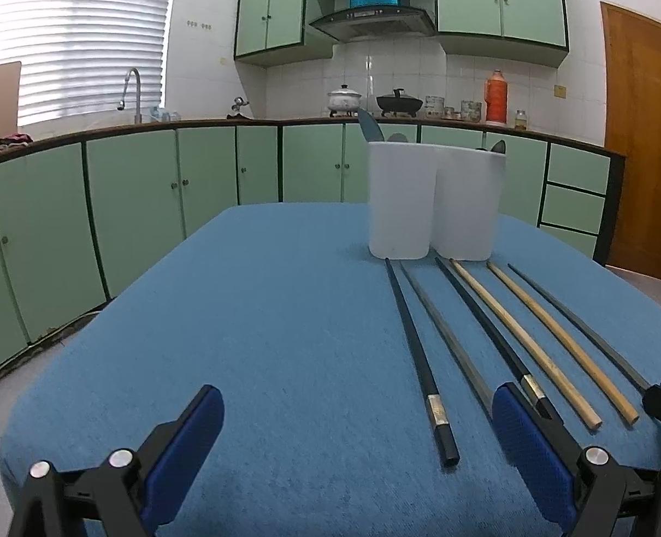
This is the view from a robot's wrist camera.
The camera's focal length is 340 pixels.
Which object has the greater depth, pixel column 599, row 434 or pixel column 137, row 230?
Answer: pixel column 137, row 230
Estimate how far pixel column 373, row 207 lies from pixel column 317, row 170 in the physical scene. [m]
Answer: about 1.84 m
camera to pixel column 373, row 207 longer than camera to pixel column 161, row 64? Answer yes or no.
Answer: no
